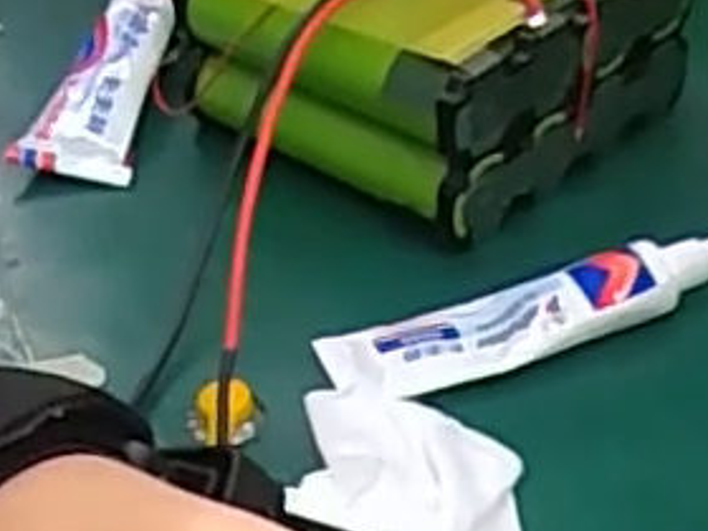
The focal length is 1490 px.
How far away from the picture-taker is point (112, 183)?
23.53 inches

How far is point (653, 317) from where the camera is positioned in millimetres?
500

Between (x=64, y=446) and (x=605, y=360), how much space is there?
308 millimetres

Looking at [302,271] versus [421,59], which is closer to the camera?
[421,59]

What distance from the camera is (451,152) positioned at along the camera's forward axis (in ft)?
1.729

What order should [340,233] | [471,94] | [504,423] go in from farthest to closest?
[340,233]
[471,94]
[504,423]

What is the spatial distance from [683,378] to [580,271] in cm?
4.7

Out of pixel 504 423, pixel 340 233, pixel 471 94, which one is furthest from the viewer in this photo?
pixel 340 233

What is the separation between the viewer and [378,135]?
54.5cm

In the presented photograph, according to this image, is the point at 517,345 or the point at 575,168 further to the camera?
the point at 575,168

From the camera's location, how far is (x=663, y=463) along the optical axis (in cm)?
46.3

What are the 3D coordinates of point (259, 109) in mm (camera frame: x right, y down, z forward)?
(-37, -61, 583)

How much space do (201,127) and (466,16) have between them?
0.133 meters

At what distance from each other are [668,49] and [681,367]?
167mm

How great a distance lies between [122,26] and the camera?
0.669 meters

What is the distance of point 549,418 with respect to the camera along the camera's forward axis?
1.546 ft

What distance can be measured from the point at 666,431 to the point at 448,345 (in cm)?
7.2

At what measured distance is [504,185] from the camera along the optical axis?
55.0cm

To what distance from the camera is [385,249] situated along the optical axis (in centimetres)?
56.0

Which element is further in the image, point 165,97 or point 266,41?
point 165,97

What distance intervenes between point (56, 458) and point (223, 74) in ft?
1.289

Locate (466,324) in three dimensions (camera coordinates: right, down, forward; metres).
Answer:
(0.037, 0.020, 0.495)

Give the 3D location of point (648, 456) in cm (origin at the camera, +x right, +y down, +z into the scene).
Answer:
(8.9, 5.8, 46.5)
